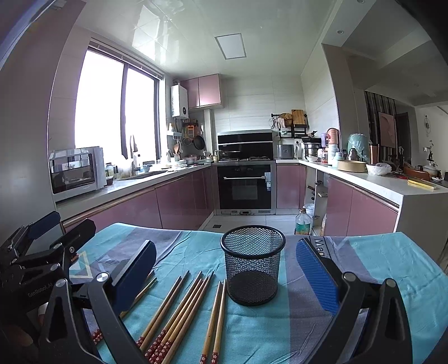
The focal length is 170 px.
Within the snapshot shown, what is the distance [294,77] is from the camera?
231.0 cm

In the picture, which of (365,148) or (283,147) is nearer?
(365,148)

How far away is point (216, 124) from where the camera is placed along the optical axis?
2846 mm

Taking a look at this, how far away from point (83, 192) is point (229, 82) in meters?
2.863

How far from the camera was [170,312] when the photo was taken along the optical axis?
20.0 centimetres

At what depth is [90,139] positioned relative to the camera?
1145 millimetres

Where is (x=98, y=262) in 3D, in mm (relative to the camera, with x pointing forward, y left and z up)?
(296, 293, -157)

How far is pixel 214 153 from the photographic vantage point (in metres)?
2.912

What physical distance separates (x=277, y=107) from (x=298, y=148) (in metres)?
0.863

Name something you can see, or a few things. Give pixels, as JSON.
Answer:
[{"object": "mesh cup", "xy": [252, 270]}]

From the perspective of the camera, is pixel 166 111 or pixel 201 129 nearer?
pixel 166 111

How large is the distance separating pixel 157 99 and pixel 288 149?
6.769ft

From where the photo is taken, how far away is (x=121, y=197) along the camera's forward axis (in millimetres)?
807

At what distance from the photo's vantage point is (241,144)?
8.870ft

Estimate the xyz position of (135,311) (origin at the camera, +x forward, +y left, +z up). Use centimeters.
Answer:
(18.9, 13.6, -17.6)

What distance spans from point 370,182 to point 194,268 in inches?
30.34

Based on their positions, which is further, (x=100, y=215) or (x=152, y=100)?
(x=152, y=100)

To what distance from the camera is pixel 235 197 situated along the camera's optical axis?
2510 mm
